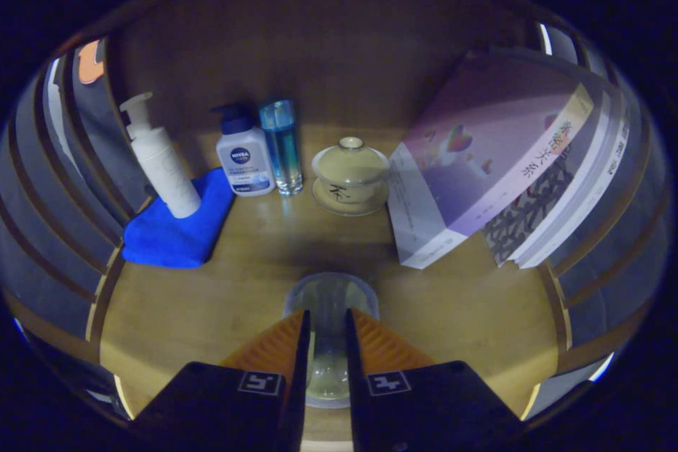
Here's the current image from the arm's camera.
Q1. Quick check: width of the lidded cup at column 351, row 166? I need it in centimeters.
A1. I'd say 7.1 centimeters.

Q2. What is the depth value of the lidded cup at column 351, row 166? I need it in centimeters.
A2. 22.0 centimeters, roughly.

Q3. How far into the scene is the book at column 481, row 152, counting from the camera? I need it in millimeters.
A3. 136 millimeters, roughly.

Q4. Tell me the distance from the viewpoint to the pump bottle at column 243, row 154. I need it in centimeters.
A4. Maybe 23.0 centimeters.

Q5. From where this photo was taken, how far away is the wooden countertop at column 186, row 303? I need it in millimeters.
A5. It's 178 millimeters away.

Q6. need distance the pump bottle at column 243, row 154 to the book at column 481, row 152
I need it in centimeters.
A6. Approximately 22.7 centimeters.

